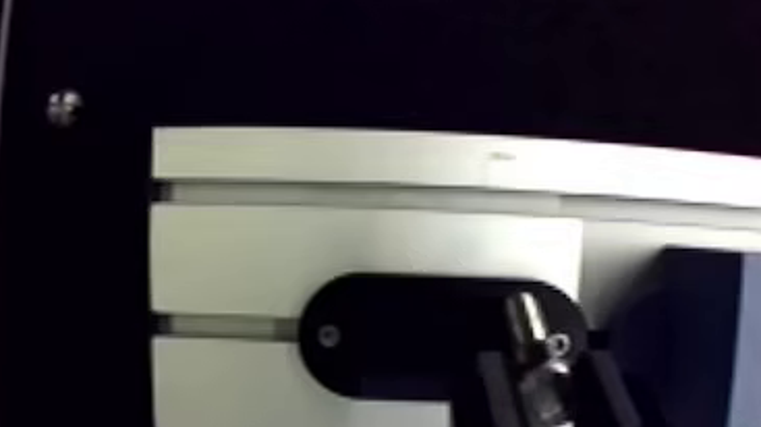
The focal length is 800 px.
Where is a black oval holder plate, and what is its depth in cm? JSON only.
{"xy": [397, 330], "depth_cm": 27.6}
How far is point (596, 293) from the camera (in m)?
0.292
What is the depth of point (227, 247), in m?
0.287
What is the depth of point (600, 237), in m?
0.290
